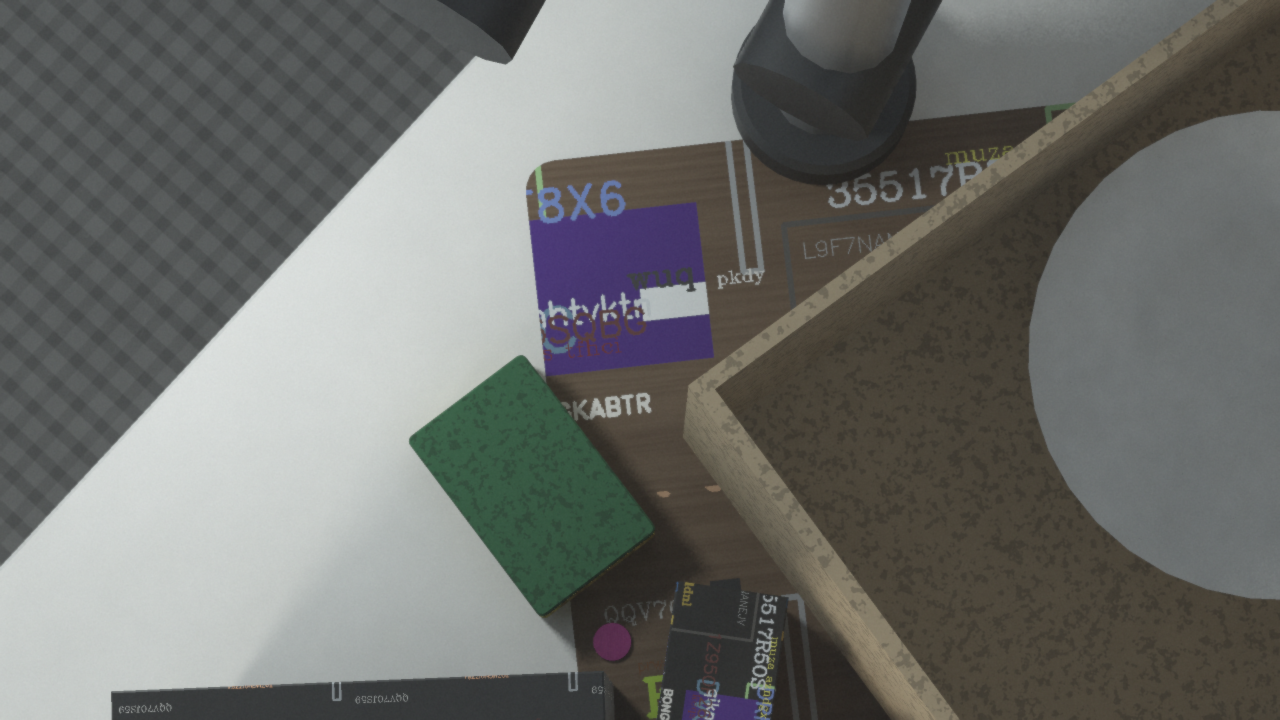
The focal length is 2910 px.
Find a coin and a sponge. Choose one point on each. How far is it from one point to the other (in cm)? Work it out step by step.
Coin: pixel (612, 641), depth ≈ 144.7 cm
Sponge: pixel (532, 486), depth ≈ 142.9 cm
Difference across the image ≈ 8.7 cm
Depth difference = 144.7 - 142.9 = 1.8 cm
Straight-line distance = √(difference across the image² + depth difference²) = √(8.7² + 1.8²) = 8.9 cm
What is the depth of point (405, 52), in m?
2.268
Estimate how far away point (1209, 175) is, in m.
1.383
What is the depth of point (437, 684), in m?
1.141
